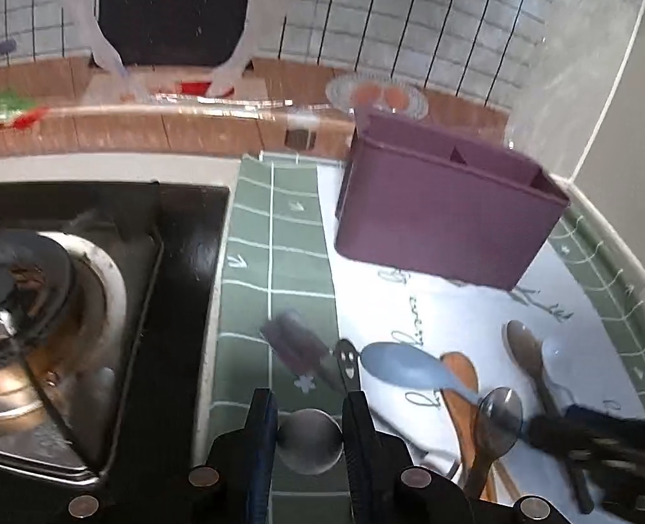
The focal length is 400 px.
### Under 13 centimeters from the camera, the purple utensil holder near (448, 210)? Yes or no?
No.

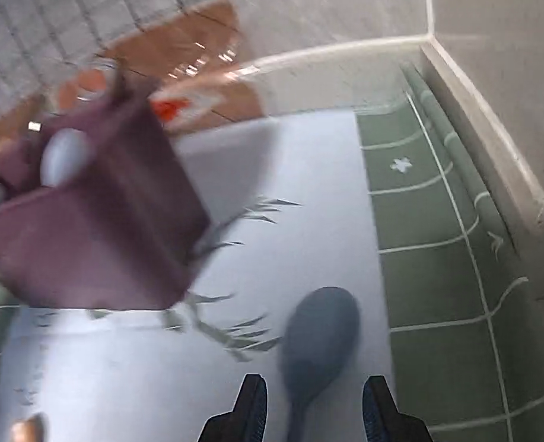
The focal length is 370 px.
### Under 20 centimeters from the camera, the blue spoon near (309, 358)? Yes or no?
Yes.

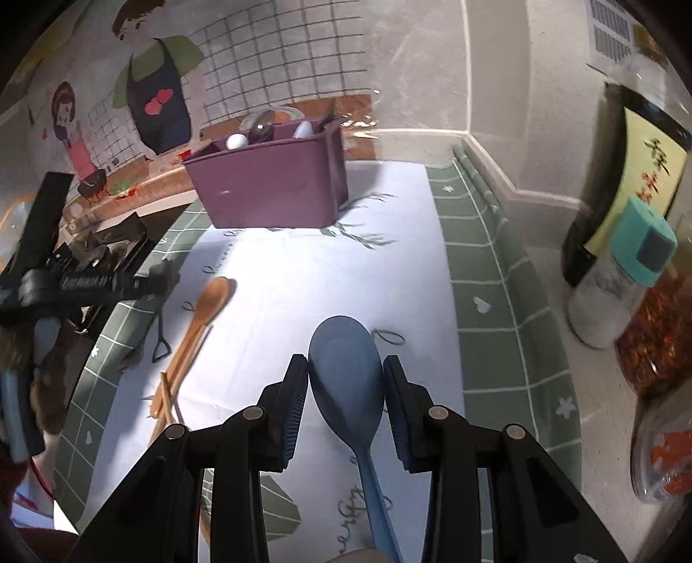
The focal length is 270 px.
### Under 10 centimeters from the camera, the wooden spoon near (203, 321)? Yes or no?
No.

